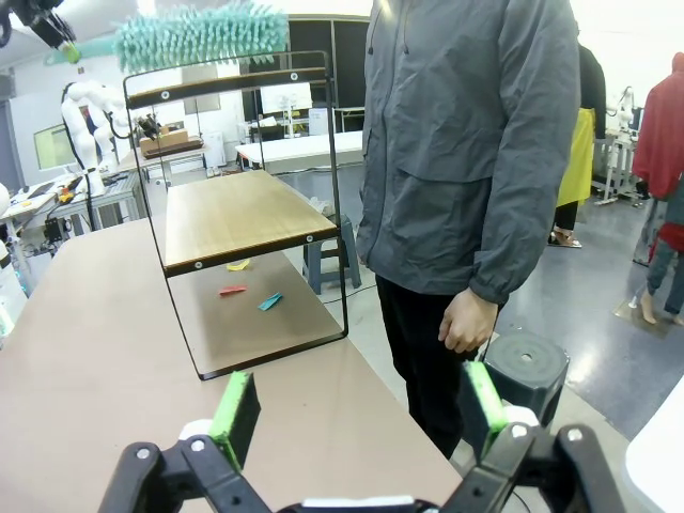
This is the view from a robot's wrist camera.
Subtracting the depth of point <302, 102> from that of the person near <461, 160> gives -4736 millimetres.
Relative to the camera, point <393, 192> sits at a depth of 668 millimetres.
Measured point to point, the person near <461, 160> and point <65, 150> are 2944 millimetres apart.
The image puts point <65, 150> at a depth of 2276 millimetres.
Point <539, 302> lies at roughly 1989 millimetres from the camera.
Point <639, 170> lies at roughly 1495 millimetres from the camera.
